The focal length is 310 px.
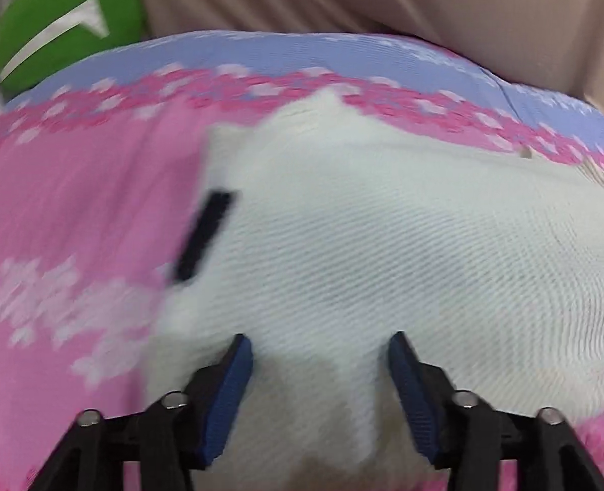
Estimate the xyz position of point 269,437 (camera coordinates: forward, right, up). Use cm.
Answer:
(10.0, -1.3, -7.1)

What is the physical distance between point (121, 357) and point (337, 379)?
0.10m

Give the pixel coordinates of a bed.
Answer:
(41, 214)

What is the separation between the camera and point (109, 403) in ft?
0.37

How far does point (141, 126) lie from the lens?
25.4cm

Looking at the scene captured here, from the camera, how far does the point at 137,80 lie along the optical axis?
31.6 cm

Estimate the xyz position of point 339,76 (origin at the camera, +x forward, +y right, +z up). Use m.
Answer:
(0.360, 0.046, 0.221)

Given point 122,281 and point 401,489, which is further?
point 122,281

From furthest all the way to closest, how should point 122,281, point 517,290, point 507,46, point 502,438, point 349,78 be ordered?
1. point 507,46
2. point 349,78
3. point 122,281
4. point 517,290
5. point 502,438

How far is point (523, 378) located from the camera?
0.10 meters

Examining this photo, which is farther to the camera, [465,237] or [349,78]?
[349,78]

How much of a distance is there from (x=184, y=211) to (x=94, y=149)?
5.73 inches

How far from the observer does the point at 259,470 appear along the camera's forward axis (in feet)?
0.31

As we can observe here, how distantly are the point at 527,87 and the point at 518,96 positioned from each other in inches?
4.77

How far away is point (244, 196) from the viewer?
15.0 centimetres

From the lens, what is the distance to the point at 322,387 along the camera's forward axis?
0.351 feet

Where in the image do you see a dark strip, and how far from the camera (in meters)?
(205,240), 0.133 meters

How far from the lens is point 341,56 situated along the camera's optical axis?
1.296 ft

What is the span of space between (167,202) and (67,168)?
0.442 feet
